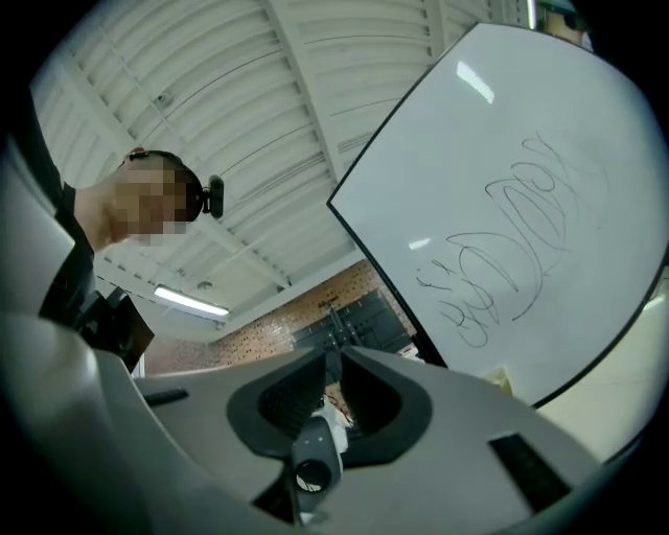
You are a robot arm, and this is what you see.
distance camera pixel x=227, y=362
A: 2.55 meters
B: 1.24 meters
C: 10.77 meters
D: 5.24 meters
Answer: A
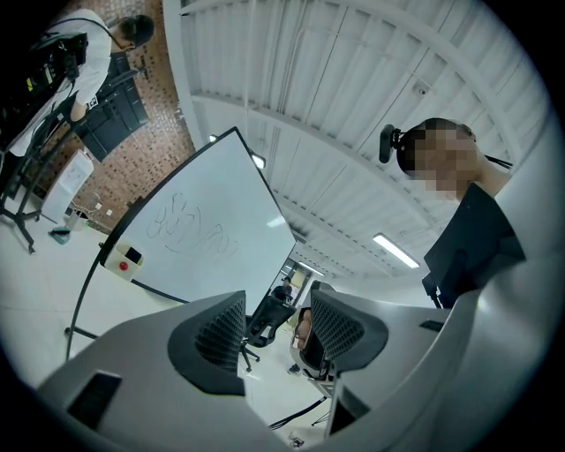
distance camera pixel x=387, y=265
A: 5.23 meters
B: 1.55 meters
C: 9.60 meters
D: 2.85 meters
Answer: D
